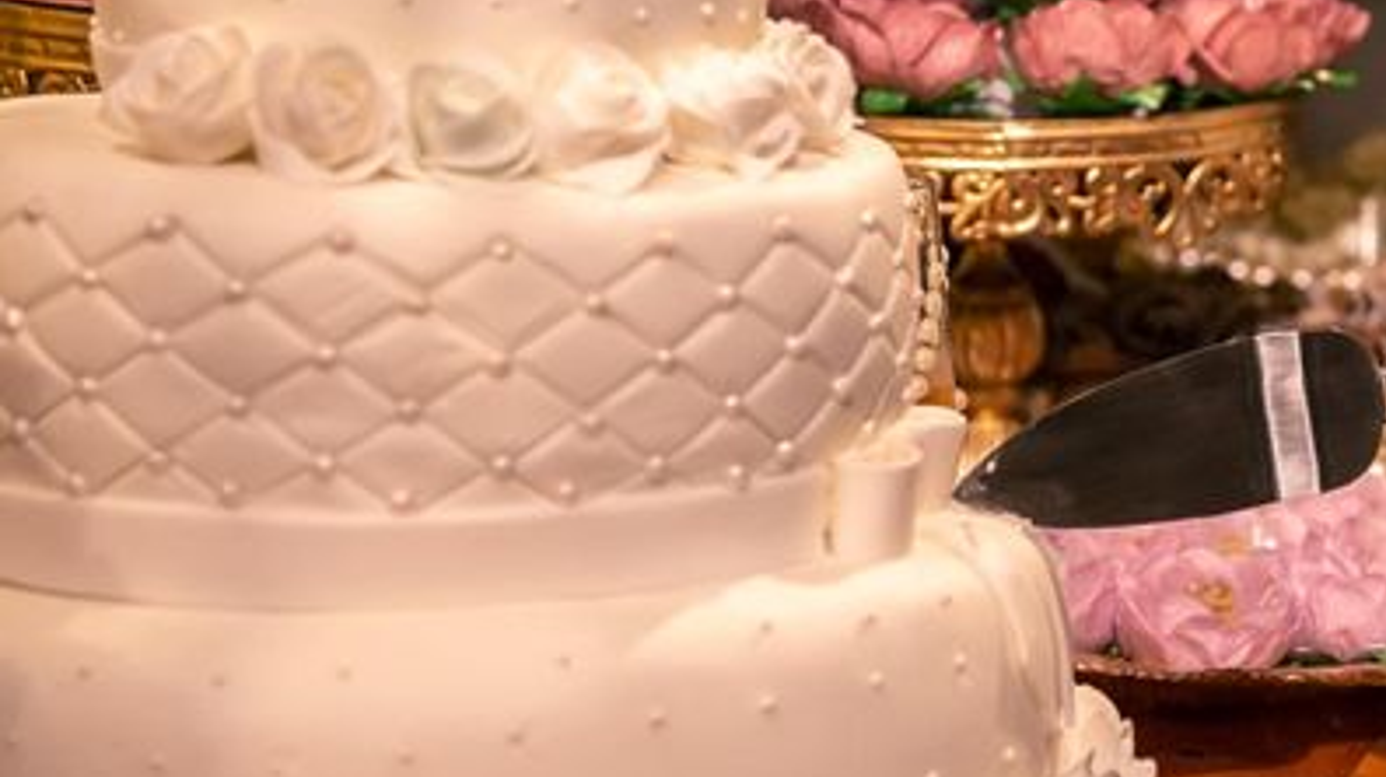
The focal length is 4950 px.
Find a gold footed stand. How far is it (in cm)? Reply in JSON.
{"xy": [1069, 204], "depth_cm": 191.7}
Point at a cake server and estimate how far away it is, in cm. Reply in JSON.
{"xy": [1205, 432], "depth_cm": 144.6}
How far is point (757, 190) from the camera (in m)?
1.327
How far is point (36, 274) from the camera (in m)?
1.295
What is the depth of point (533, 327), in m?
1.293
